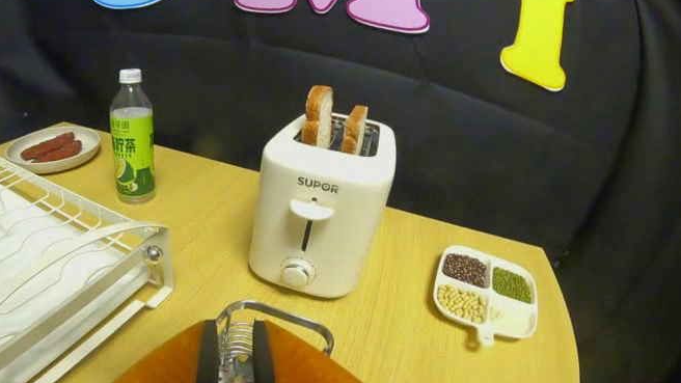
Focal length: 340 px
which is nearer, the white toaster @ <322, 213> or the green bottle @ <133, 137> Answer: white toaster
How far is the spot at <263, 246> to the spot at <290, 239> (millimetres)? Answer: 35
Is the spot at <290, 239> nearer to the point the photo was taken from than the spot at <280, 364>? Answer: No.
Tell me the distance from the camera to the spot at <198, 347>. (in millimetres) Answer: 106
What's the length of the vector from the green bottle @ <133, 137> to the white toaster @ <322, 213> (millimetres)? Answer: 271
From the camera, how far is the spot at <132, 48> (millimetres)? Answer: 546
Say the depth of the spot at <263, 246>. (in millimetres) Answer: 321
How far is the spot at <238, 2> from where the picture was taken (millimetres)? Answer: 494
